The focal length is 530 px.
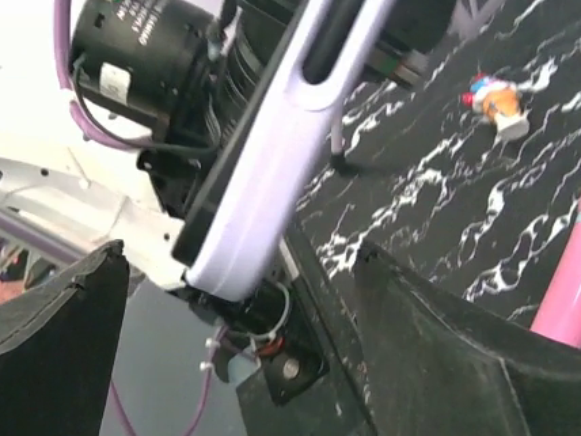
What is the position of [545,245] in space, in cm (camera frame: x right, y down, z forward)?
(20.4, 2.1, 44.6)

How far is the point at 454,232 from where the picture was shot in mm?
509

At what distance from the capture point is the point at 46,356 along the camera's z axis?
0.088 meters

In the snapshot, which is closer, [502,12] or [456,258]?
[456,258]

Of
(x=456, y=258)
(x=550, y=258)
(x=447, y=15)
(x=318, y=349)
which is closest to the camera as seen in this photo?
(x=447, y=15)

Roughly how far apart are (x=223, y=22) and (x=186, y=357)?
1.746ft

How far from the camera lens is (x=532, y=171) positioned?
48.7 cm

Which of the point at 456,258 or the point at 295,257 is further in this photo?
the point at 295,257

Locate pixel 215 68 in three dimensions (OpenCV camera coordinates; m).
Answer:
(-0.035, -0.068, 0.239)

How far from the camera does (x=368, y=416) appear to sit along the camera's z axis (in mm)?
477

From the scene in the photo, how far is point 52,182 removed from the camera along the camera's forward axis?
0.422 m

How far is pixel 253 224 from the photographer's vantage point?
0.086m

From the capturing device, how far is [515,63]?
562 millimetres

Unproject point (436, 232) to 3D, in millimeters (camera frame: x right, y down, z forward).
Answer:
(138, 14, 522)

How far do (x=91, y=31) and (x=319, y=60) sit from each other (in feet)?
0.552

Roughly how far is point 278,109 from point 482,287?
42.2 centimetres

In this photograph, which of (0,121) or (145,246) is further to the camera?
(145,246)

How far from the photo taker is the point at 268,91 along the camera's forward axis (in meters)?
0.083

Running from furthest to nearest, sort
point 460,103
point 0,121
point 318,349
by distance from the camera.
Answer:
point 460,103, point 318,349, point 0,121

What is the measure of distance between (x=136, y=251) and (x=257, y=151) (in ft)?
1.341

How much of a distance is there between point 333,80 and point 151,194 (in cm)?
25.3

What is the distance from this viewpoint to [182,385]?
0.654 metres

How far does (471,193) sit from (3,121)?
0.406 meters
